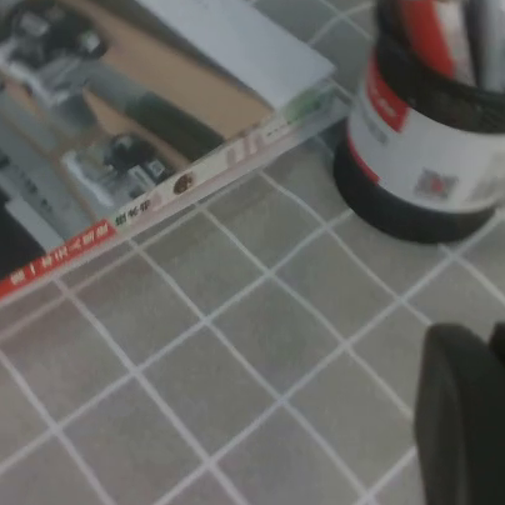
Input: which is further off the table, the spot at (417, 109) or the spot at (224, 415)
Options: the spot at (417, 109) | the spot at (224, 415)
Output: the spot at (417, 109)
